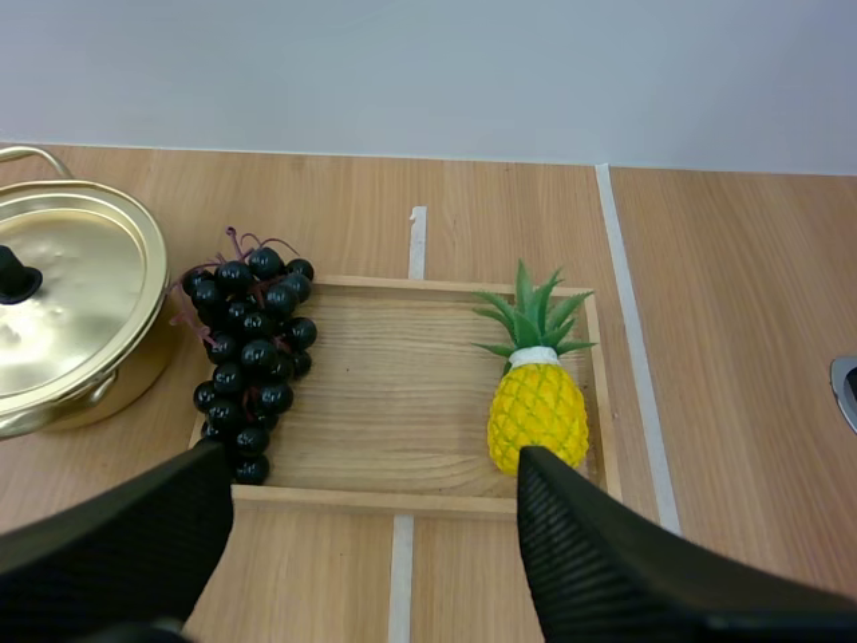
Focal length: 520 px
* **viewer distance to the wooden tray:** 0.345m
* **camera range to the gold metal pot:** 0.298m
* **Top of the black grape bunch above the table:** 0.065m
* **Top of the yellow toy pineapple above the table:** 0.071m
